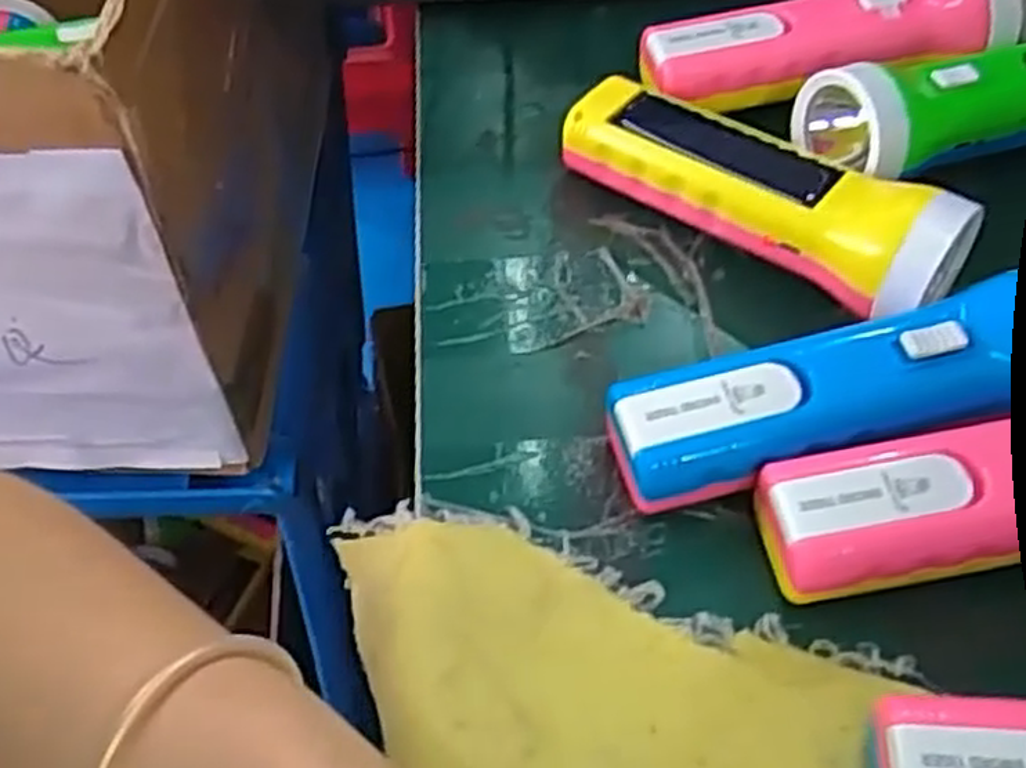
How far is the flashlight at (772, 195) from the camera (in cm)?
39.7
